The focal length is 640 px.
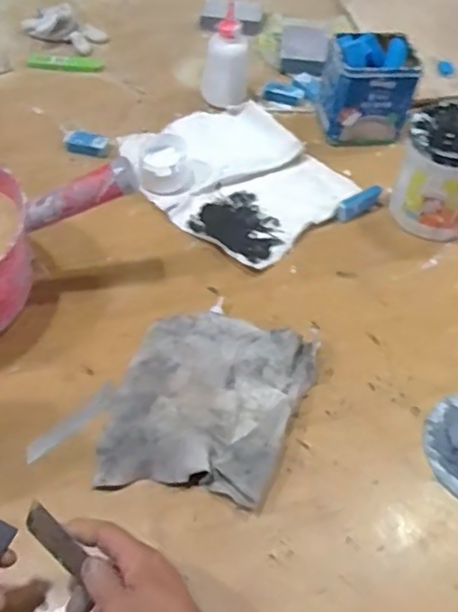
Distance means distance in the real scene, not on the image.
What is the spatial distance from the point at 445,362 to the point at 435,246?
0.513 ft

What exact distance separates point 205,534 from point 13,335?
0.891ft

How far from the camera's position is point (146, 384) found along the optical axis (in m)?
0.614

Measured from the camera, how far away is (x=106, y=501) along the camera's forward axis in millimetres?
550

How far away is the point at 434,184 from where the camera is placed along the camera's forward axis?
2.254ft

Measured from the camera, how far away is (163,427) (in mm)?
571

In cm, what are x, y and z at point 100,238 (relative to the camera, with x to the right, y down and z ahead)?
(-14.6, -7.6, 71.9)

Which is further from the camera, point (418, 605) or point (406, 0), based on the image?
point (406, 0)

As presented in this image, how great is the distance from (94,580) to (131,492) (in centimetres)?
11.9

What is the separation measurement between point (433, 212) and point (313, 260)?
0.459 feet

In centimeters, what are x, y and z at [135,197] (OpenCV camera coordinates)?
(-11.2, -13.0, 75.8)

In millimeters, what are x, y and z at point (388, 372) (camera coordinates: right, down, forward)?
(153, 63, 638)

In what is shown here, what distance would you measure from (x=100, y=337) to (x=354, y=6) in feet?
2.441

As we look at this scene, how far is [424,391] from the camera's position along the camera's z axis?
628 millimetres

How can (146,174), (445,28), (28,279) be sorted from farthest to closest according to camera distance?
1. (445,28)
2. (146,174)
3. (28,279)

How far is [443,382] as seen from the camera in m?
0.634

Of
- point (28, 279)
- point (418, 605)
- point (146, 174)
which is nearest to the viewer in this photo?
point (418, 605)

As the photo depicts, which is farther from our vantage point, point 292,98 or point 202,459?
point 292,98

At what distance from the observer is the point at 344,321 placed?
67.0 centimetres

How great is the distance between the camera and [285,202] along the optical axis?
77.0 centimetres

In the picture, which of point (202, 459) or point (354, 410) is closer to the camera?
point (202, 459)

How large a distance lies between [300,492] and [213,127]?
484mm

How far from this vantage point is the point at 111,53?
960 millimetres
